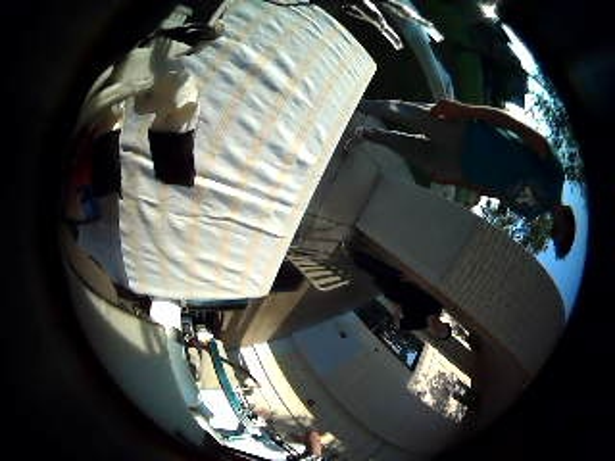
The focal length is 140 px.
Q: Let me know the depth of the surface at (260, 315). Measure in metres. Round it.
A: Its depth is about 1.69 metres.
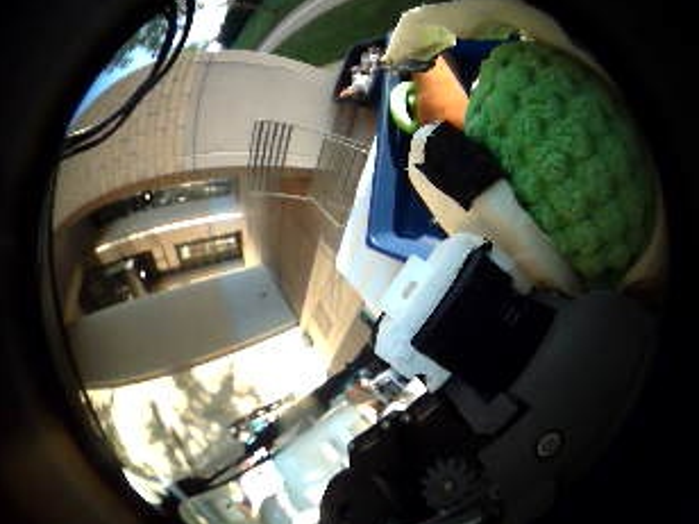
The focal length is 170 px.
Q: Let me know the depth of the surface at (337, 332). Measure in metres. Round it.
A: Its depth is about 2.24 metres.
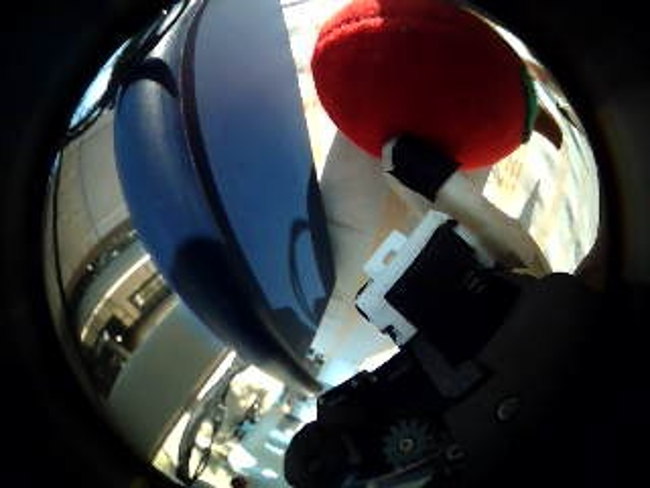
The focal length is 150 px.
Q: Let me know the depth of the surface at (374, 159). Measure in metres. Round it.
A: Its depth is about 0.08 metres.
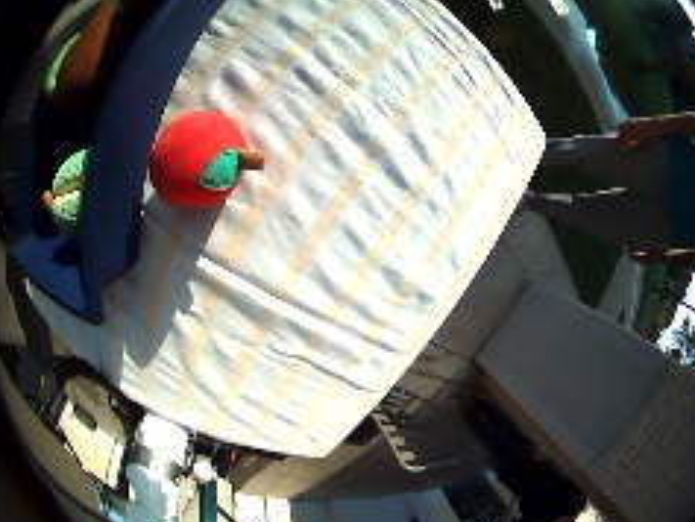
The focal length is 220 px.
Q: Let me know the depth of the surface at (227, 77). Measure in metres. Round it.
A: Its depth is about 0.16 metres.
